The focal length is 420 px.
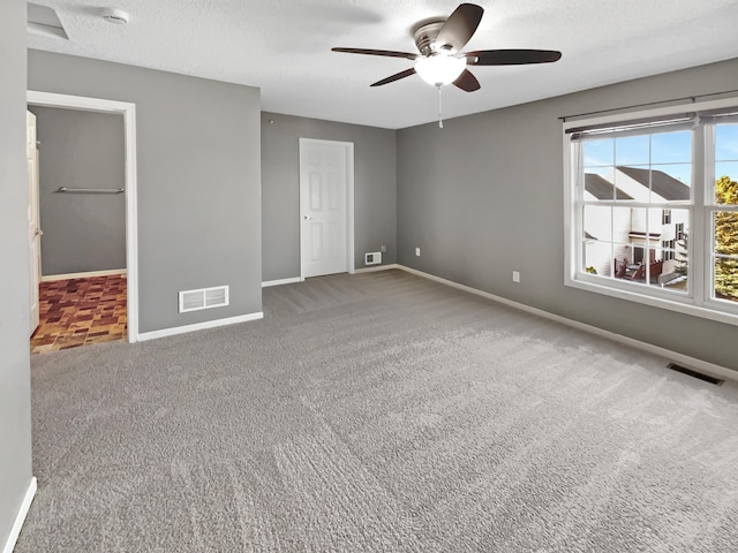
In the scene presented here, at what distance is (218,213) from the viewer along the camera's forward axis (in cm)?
398

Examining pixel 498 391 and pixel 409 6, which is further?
pixel 498 391

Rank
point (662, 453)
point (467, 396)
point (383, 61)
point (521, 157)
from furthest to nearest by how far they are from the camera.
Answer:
point (521, 157), point (383, 61), point (467, 396), point (662, 453)

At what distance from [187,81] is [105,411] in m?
2.78

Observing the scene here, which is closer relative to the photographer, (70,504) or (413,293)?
(70,504)

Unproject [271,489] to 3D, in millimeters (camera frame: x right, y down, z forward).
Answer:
(-432, 944, 1863)

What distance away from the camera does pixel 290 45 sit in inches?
113

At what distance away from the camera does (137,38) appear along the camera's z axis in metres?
2.80

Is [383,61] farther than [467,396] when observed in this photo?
Yes

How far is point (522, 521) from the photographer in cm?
168

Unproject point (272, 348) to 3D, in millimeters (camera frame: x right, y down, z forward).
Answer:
(-812, 607, 3539)

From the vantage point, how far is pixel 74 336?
377 cm

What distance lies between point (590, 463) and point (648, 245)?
7.94ft

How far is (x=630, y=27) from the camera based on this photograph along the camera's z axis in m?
2.51

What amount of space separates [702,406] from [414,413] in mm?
1807

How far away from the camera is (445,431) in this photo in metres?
2.32

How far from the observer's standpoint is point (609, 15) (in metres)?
2.37

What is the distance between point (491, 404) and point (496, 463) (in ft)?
1.96

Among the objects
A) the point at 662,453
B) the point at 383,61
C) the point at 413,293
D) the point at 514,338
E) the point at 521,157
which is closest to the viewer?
the point at 662,453

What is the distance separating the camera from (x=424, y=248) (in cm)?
632

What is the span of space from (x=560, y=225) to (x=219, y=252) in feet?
11.2

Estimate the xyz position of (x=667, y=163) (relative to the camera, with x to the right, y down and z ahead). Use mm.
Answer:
(2435, -928, 3430)

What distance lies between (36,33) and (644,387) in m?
4.71
